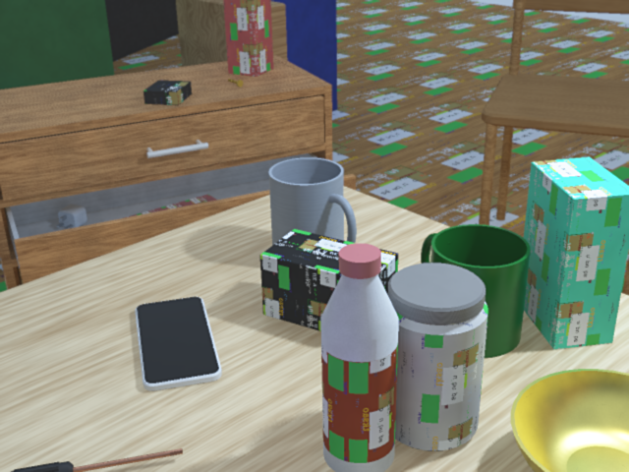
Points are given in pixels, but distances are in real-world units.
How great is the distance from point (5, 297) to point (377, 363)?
49.2cm

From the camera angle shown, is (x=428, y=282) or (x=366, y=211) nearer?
(x=428, y=282)

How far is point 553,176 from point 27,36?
5.779 ft

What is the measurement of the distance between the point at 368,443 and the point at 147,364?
0.803 ft

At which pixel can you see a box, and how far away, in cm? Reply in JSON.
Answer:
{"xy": [575, 251], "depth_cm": 72.1}

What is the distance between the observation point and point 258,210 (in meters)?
1.07

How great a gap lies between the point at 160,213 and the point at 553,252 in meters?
0.83

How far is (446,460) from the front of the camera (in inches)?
24.90

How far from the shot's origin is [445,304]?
0.59m

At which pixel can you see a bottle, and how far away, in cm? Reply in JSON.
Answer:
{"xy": [359, 366], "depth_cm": 57.1}

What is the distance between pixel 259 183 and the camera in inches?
70.76

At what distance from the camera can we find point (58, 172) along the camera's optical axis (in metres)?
1.45

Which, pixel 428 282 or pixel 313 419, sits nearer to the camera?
pixel 428 282

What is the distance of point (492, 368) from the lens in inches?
29.22

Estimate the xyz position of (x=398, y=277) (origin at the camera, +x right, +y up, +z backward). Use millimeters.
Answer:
(66, -33, -624)

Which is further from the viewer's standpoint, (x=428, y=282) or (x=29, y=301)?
(x=29, y=301)

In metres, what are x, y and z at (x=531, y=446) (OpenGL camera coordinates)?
(0.167, -0.163, -0.617)

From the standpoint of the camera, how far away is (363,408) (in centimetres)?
58.7

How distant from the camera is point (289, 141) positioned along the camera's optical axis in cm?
162.7
